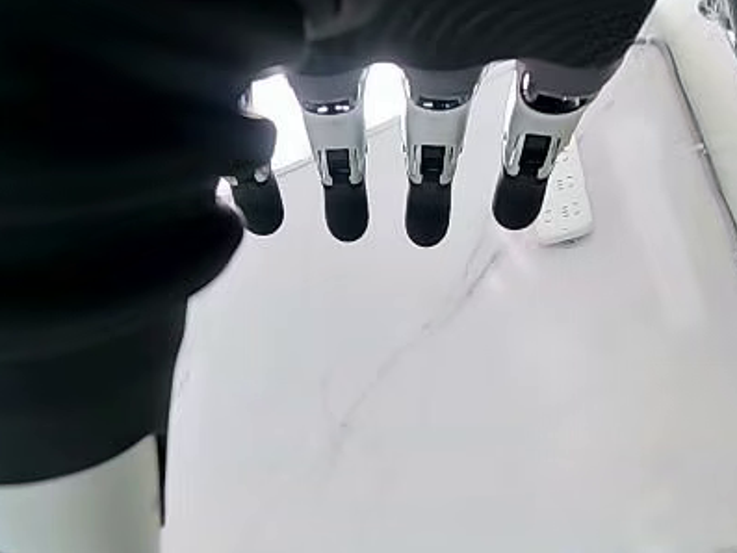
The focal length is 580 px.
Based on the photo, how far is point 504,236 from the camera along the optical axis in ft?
2.586

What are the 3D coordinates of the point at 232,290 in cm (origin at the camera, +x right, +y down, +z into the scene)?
(-22.5, 2.5, 97.6)

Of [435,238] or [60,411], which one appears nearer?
[60,411]

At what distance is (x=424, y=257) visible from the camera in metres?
0.834

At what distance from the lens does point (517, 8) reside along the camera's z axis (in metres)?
0.077

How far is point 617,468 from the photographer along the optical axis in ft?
2.148

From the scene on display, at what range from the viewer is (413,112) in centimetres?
15.8

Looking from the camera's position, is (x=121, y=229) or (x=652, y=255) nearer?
(x=121, y=229)

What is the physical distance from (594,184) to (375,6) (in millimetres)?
746

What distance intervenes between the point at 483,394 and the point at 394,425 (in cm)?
13.0

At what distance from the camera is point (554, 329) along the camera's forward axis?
72.7cm

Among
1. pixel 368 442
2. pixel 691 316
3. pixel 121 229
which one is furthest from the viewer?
pixel 368 442

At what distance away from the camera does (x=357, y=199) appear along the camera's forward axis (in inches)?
7.31

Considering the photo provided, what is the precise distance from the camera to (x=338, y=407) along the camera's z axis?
2.711ft

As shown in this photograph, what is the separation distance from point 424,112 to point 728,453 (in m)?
0.631

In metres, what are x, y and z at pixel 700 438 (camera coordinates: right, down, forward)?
(0.363, 0.178, 0.626)

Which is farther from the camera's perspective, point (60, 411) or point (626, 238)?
point (626, 238)

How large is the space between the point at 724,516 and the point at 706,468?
1.97 inches

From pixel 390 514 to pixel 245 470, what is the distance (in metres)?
0.243

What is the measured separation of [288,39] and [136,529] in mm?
53

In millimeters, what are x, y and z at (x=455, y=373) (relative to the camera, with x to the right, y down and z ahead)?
(116, 131, 766)

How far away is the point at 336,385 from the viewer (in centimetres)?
83.8

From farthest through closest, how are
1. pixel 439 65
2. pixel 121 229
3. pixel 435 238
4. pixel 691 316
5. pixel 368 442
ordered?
1. pixel 368 442
2. pixel 691 316
3. pixel 435 238
4. pixel 439 65
5. pixel 121 229
